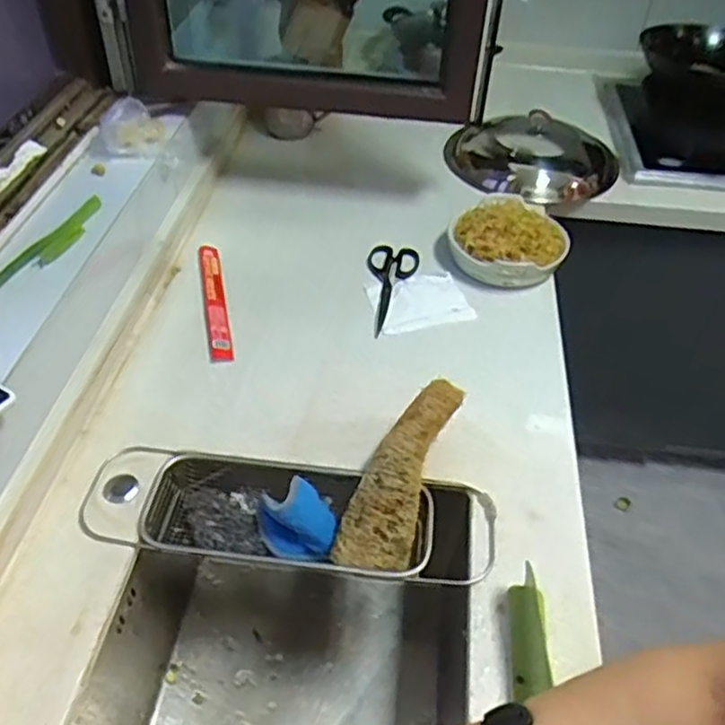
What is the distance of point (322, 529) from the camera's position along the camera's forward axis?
72.1 centimetres

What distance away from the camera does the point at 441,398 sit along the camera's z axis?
2.459 ft

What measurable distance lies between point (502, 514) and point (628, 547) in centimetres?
100.3

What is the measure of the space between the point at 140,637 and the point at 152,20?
77.8cm

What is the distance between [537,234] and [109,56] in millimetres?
671

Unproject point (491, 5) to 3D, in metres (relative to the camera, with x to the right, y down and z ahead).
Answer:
(0.153, -0.423, 0.824)

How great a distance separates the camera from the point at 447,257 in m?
1.00

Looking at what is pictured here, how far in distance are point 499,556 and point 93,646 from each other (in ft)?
1.31

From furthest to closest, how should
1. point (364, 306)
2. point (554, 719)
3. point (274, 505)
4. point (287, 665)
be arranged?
point (364, 306) → point (287, 665) → point (274, 505) → point (554, 719)

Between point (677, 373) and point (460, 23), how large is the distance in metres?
1.03

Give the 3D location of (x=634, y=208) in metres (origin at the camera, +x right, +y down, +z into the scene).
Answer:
(0.492, -0.278, 1.255)

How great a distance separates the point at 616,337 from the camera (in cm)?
151.7

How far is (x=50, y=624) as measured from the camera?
643 millimetres

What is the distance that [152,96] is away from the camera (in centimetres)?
101.1

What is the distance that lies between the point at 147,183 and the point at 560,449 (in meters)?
0.64

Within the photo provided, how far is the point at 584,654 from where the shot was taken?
652 millimetres

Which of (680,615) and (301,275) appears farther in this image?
(680,615)

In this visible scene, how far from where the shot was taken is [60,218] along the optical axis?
83.5 centimetres

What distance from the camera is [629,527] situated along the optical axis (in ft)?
5.35

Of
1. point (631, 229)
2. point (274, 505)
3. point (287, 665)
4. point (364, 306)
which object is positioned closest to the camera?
point (274, 505)

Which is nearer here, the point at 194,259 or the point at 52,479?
the point at 52,479

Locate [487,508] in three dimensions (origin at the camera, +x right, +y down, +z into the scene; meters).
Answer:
(0.135, 0.158, 0.752)

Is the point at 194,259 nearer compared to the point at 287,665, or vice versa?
the point at 287,665
